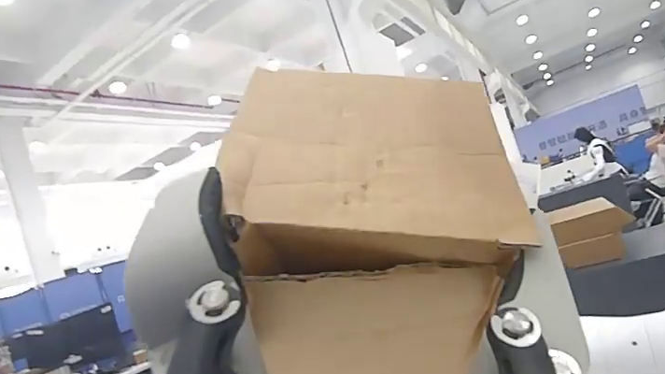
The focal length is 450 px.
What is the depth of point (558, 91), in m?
7.698
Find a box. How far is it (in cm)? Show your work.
Pixel: (376, 213)
Opposite edges: (232, 230), (535, 230)
Apparent size = 535 − 232 = 303 px
Physical size ≈ 7.2 cm
Distance = focal length × physical size ÷ apparent size = 450 × 7.2 ÷ 303 = 10.7 cm
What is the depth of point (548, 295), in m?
0.097
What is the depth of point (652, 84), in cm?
700.1
